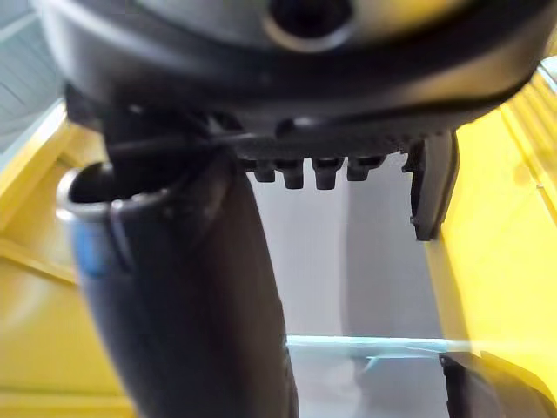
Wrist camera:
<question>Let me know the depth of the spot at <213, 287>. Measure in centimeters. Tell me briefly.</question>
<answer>Roughly 5.4 cm.</answer>
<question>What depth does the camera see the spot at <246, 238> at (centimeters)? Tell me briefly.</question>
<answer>Approximately 6.9 cm.</answer>
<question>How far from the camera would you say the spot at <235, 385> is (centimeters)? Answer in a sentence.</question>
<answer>The camera is 6.4 cm from the spot at <235, 385>.</answer>
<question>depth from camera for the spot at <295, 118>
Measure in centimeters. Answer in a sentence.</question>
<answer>The camera is 6.1 cm from the spot at <295, 118>.</answer>
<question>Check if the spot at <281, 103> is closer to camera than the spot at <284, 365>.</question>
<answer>yep</answer>
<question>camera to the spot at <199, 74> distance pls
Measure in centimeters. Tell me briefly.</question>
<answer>Approximately 5.2 cm.</answer>
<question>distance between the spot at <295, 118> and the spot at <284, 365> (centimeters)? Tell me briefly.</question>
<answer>roughly 7.3 cm</answer>
